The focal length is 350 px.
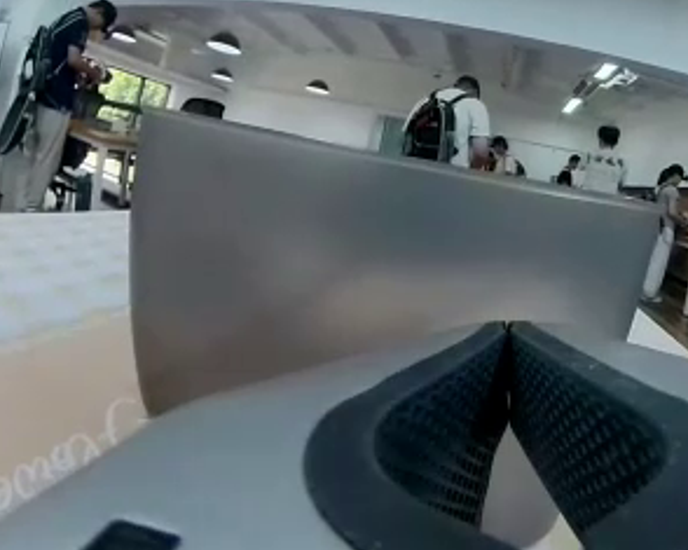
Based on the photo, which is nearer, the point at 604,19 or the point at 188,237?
the point at 188,237

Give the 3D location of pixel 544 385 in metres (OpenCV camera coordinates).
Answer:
(0.052, 0.034, 0.092)

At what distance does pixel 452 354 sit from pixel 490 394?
2.1 cm

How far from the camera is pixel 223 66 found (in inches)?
235.82

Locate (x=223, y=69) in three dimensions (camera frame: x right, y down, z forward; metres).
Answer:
(-2.384, -3.372, 5.945)

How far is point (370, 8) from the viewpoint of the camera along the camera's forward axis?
2866 millimetres

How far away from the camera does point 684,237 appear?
125.84 inches

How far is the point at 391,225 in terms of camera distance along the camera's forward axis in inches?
7.16

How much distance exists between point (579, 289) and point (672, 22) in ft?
12.76

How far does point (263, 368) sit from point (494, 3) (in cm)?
350.8

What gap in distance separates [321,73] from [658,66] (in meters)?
4.95

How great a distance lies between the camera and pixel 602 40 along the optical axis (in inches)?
82.45

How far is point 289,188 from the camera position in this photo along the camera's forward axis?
0.20 meters

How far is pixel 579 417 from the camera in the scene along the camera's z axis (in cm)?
7.6

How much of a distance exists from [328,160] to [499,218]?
0.303 feet

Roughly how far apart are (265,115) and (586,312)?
655.3 cm

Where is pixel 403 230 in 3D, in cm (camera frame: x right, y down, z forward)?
(2.9, -2.2, 18.1)

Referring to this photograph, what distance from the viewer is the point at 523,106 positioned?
4573 millimetres

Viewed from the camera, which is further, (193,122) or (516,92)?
(516,92)

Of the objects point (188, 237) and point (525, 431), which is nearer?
point (525, 431)

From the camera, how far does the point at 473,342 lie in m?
0.10

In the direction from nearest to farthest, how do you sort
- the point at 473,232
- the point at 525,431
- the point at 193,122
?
the point at 525,431 → the point at 473,232 → the point at 193,122

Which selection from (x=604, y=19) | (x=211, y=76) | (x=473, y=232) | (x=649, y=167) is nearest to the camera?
(x=473, y=232)
